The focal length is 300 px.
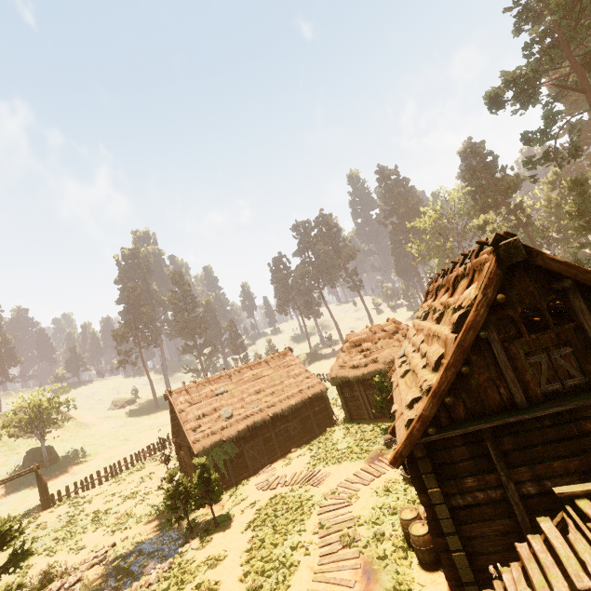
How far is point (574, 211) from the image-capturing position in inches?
1260

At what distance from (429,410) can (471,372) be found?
1.58 meters

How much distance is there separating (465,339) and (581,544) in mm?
4169

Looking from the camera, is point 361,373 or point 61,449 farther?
point 61,449

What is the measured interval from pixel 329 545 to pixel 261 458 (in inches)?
537

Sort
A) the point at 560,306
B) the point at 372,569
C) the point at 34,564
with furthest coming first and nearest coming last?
the point at 34,564 → the point at 560,306 → the point at 372,569

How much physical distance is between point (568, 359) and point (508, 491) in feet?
11.8

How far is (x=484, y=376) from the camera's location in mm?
7975

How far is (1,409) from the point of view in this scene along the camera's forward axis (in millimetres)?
71145

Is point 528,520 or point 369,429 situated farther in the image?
point 369,429

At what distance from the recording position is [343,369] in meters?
23.3

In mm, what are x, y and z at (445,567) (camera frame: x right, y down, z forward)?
(3882, 7051, 7729)

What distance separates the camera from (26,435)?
4791 centimetres

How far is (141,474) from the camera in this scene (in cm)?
2887

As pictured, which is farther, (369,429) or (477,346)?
(369,429)

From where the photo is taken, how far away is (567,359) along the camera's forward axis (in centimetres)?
752

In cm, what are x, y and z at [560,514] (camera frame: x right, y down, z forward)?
(561, 464, 632)

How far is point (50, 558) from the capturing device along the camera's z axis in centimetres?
1929

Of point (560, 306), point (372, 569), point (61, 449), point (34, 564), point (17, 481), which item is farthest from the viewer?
point (61, 449)

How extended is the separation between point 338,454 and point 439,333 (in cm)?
1321

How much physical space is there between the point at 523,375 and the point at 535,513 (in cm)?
324

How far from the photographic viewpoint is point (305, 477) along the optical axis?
17.7 meters

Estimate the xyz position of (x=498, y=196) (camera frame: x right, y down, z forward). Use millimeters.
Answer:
(28457, -13798, 41822)
